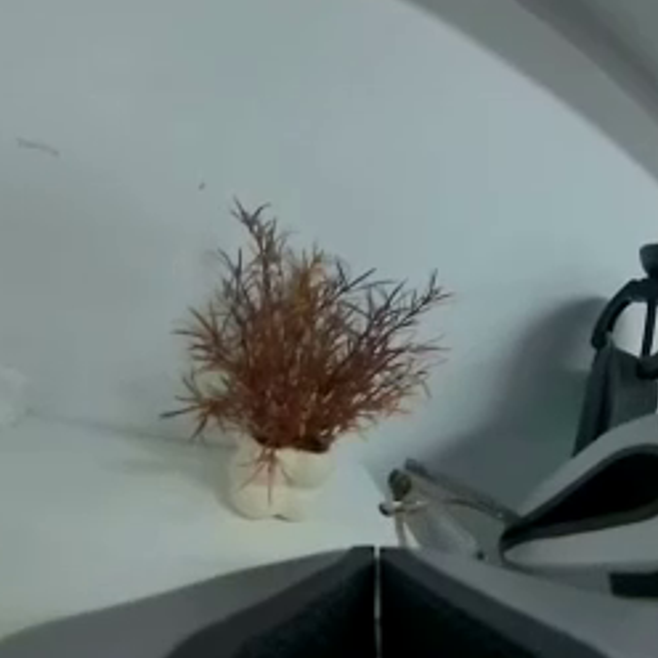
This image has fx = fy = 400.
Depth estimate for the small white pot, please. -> 346 millimetres
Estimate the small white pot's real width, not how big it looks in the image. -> 82 millimetres
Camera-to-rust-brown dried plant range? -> 332 millimetres
